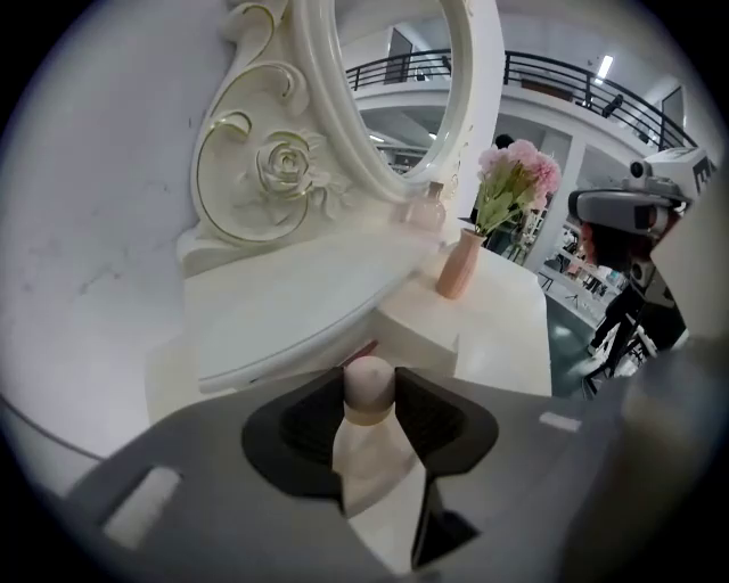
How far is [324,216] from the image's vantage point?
0.220 metres

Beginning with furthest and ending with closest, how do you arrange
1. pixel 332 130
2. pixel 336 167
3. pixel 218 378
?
1. pixel 336 167
2. pixel 332 130
3. pixel 218 378

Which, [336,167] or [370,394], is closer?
[370,394]

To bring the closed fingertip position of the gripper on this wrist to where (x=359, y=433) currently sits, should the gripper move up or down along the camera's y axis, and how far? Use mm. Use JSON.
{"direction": "down", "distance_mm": 82}

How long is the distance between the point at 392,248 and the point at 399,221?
162 mm

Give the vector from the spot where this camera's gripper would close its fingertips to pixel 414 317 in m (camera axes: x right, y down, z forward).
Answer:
(0.067, -0.007, 0.156)

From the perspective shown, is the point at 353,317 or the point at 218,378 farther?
the point at 353,317

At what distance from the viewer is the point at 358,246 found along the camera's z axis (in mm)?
235

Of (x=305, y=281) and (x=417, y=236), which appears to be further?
(x=417, y=236)

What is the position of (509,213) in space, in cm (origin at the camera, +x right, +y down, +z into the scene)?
(22.6, -11.9, 21.3)

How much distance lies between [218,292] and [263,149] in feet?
0.446

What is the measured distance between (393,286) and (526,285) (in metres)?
0.550

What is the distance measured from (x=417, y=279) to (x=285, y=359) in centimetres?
31.3

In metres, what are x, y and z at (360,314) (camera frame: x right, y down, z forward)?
(-0.005, 0.022, 0.138)

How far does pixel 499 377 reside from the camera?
18.6 cm

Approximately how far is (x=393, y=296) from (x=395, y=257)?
0.097m

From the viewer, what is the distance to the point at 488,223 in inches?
9.29

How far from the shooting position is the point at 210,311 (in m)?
0.108

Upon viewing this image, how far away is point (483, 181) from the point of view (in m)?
0.230

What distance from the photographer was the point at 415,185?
1.031 feet

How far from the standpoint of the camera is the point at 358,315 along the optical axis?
137mm

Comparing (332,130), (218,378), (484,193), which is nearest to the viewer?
(218,378)

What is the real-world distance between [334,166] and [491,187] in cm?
24.4

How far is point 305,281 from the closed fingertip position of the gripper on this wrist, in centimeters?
9.9

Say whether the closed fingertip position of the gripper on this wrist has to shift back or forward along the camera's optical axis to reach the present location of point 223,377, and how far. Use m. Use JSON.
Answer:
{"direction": "back", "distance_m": 0.033}

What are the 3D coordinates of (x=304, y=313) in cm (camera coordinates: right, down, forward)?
(-4.6, 1.9, 12.4)

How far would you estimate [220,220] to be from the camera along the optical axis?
126 mm
